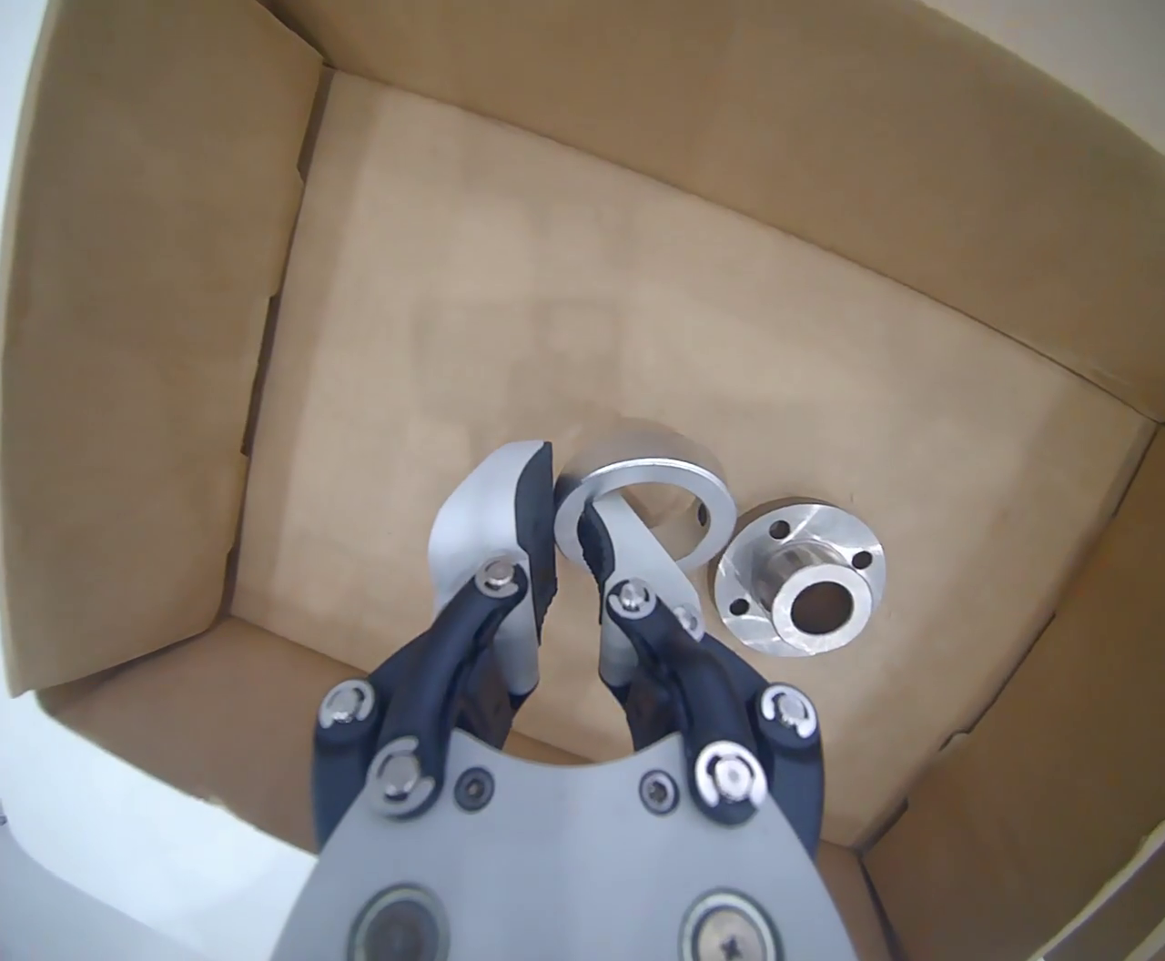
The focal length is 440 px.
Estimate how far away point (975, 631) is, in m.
0.149
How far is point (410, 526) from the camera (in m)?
0.158
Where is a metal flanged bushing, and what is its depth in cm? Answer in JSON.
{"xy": [803, 575], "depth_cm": 12.6}
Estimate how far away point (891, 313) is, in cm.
12.9
